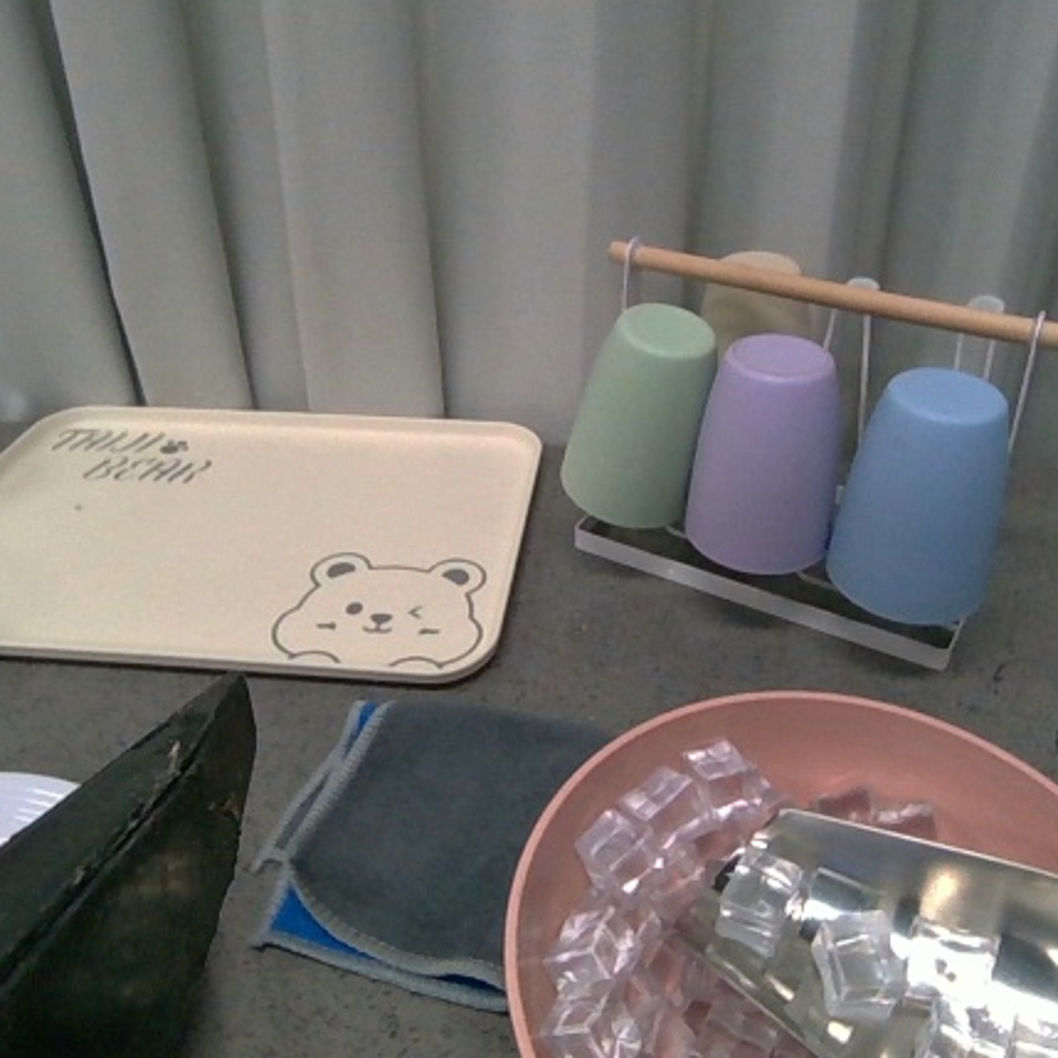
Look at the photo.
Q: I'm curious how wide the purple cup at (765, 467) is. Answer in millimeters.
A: approximately 68 millimeters
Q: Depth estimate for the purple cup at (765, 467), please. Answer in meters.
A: approximately 0.478 meters
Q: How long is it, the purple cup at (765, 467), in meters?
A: approximately 0.121 meters
